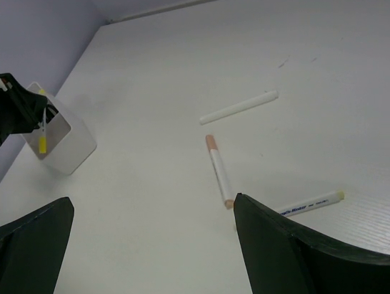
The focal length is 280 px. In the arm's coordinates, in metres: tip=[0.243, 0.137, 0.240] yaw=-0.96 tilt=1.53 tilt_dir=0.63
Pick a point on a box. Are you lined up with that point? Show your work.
Box: pixel (69, 147)
Where the gripper would land, going straight down: (267, 288)
Error right in the picture ~ -0.301 m
Error up in the picture ~ 0.287 m
Picture right, in the arm's axes = (cos(yaw), sin(yaw)) = (cos(-0.96), sin(-0.96)) = (0.574, -0.819)
Picture up, in the arm's axes = (-sin(yaw), cos(yaw)) = (0.819, 0.574)
Move = error right * picture right + error up * picture up = -0.301 * (0.574, -0.819) + 0.287 * (0.819, 0.574) = (0.062, 0.411) m
Goal = tip + move = (0.243, 0.137) + (0.062, 0.411) = (0.305, 0.548) m
Length of the move = sqrt(0.062**2 + 0.411**2) = 0.416 m
Lined up (within 0.02 m)? 0.416 >= 0.02, so no
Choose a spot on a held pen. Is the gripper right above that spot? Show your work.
Held pen: pixel (42, 142)
Where the gripper would land, going straight down: (267, 288)
Error right in the picture ~ -0.324 m
Error up in the picture ~ 0.278 m
Picture right, in the arm's axes = (cos(yaw), sin(yaw)) = (cos(-0.96), sin(-0.96)) = (0.574, -0.819)
Picture up, in the arm's axes = (-sin(yaw), cos(yaw)) = (0.819, 0.574)
Move = error right * picture right + error up * picture up = -0.324 * (0.574, -0.819) + 0.278 * (0.819, 0.574) = (0.042, 0.425) m
Goal = tip + move = (0.243, 0.137) + (0.042, 0.425) = (0.285, 0.562) m
Length of the move = sqrt(0.042**2 + 0.425**2) = 0.427 m
Lined up (within 0.02 m)? 0.427 >= 0.02, so no
